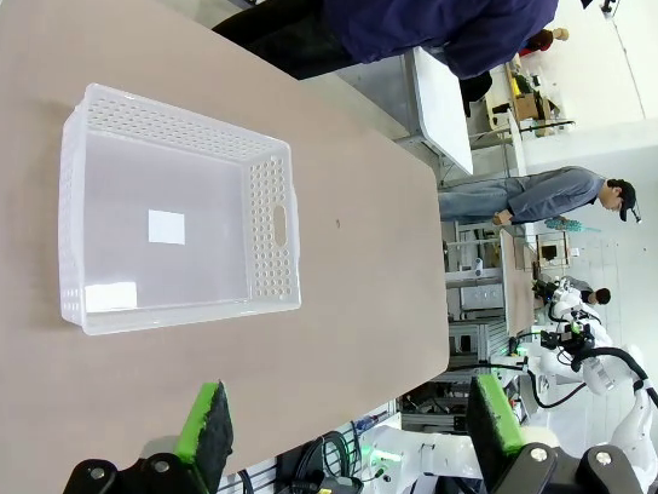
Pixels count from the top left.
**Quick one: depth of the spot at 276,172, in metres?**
About 0.554 m.

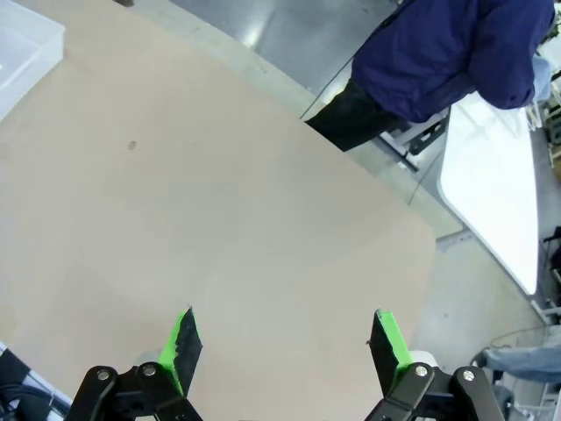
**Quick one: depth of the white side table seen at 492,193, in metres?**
About 0.866 m.

